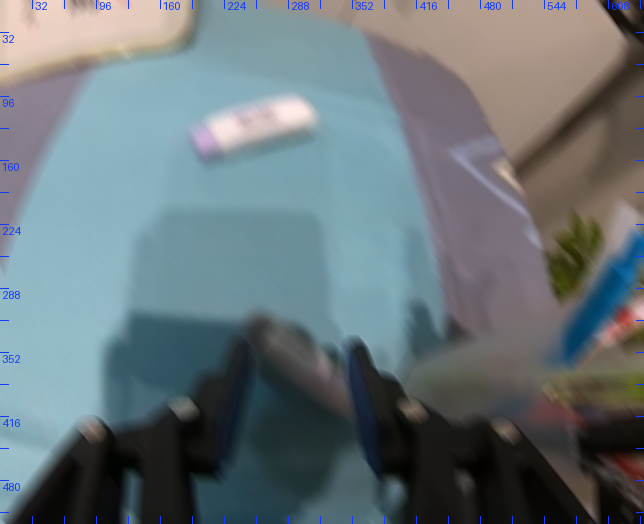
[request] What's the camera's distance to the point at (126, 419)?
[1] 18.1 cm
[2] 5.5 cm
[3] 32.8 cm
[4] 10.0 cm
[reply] 4
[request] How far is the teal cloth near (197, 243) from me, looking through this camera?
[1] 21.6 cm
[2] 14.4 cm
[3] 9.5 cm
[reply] 2
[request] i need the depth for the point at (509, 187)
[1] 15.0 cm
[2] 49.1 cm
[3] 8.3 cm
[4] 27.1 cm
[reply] 4
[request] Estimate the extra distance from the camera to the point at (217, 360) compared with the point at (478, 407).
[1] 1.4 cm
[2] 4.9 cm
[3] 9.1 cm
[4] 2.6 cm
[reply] 4
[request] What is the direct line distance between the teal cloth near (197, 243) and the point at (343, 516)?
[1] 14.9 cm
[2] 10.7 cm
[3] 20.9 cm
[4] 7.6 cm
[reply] 1
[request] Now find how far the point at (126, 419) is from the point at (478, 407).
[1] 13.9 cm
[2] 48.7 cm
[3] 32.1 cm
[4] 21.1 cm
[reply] 1
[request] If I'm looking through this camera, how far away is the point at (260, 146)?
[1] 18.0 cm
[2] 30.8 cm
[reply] 1
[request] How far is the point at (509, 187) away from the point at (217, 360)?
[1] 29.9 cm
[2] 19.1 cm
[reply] 1
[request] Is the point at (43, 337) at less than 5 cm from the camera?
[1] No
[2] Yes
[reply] 1
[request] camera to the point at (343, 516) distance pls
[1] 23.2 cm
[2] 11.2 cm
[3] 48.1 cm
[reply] 2
